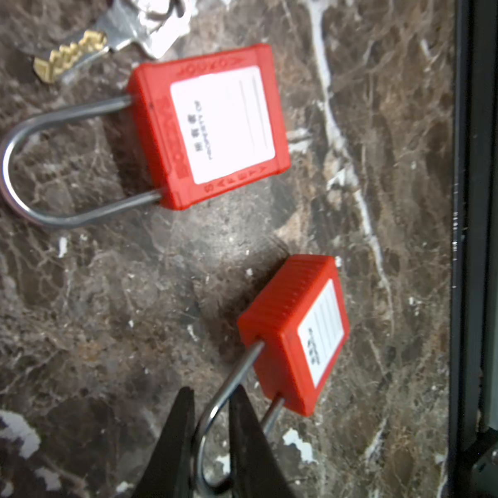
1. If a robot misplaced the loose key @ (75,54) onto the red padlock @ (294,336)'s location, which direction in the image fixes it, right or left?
left
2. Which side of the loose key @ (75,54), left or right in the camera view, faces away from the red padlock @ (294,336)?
left
